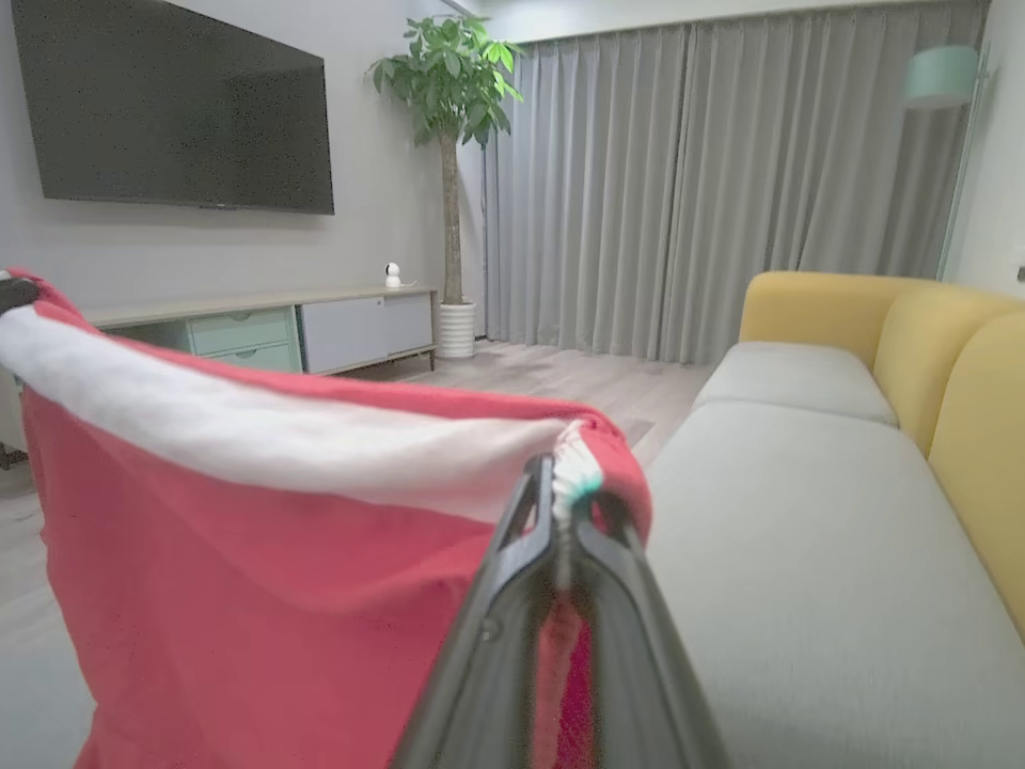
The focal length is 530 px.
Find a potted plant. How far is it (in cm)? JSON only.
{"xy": [452, 85], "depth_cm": 299.1}
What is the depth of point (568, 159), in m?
3.63
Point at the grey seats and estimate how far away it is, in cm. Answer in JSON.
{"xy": [814, 534], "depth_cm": 76.5}
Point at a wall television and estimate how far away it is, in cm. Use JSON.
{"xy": [172, 106], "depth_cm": 190.8}
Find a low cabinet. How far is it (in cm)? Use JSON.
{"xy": [300, 330], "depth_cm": 231.4}
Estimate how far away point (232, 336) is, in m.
2.05
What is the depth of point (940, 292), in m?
1.69
